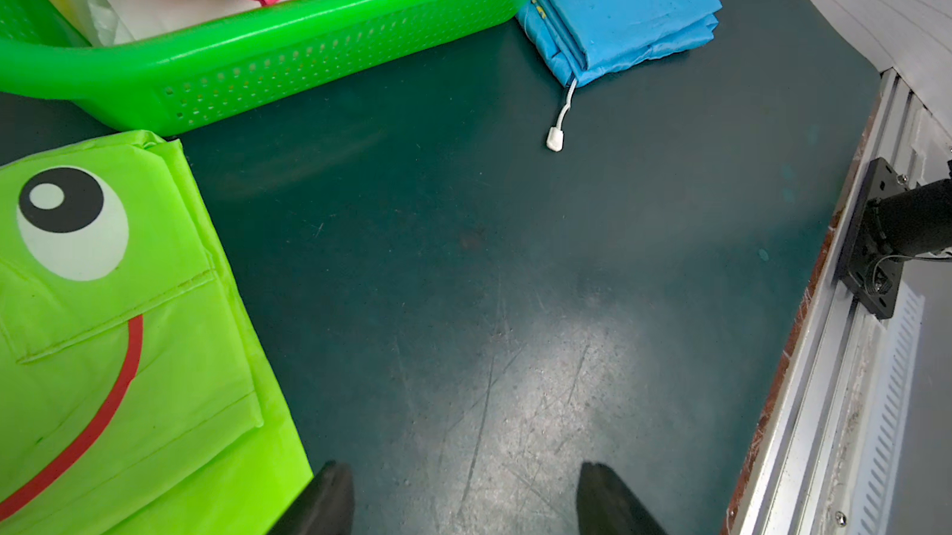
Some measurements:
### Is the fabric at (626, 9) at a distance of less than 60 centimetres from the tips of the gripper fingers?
Yes.

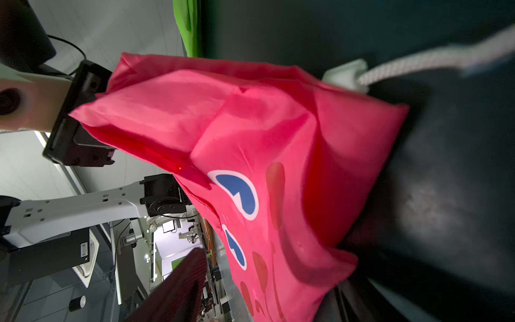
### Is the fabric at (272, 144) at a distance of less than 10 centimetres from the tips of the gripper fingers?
Yes.

